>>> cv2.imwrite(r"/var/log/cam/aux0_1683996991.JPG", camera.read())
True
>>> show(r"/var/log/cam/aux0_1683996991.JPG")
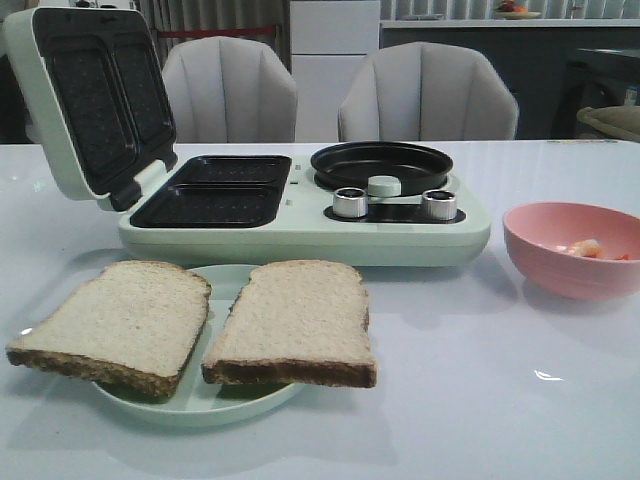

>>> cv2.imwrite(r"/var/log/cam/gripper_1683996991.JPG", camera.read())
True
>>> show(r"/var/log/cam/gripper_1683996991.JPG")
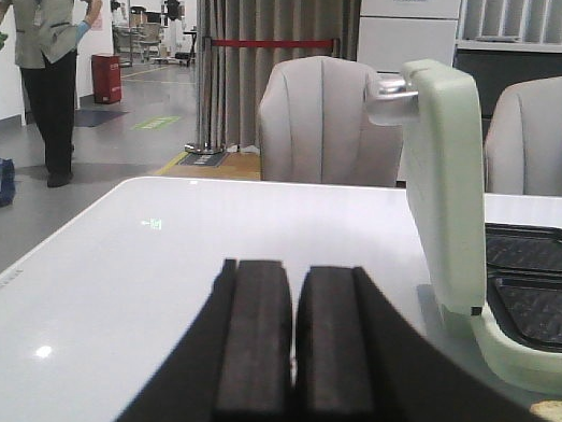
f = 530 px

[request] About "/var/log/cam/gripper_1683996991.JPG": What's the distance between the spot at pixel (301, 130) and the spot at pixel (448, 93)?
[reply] It comes to 139 centimeters.
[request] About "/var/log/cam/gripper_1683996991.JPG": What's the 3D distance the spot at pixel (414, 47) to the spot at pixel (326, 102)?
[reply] Close to 158 centimeters.
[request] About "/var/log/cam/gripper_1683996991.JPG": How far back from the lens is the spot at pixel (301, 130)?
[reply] Somewhere near 170 centimeters.
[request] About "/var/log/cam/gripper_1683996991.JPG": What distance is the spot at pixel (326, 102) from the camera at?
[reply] About 173 centimeters from the camera.
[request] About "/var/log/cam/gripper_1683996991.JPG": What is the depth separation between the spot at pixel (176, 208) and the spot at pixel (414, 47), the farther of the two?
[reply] 225 centimeters farther.
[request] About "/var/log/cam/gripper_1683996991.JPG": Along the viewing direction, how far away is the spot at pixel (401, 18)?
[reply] Maybe 301 centimeters.
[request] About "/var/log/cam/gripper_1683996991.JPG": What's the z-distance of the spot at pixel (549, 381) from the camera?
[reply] About 38 centimeters from the camera.
